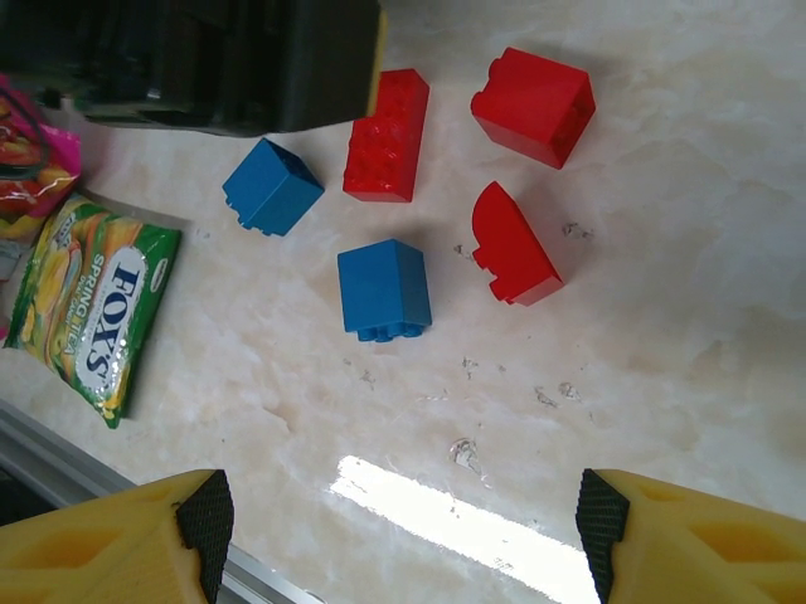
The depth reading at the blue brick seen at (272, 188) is 26 centimeters.
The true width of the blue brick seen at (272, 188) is 4 centimeters.
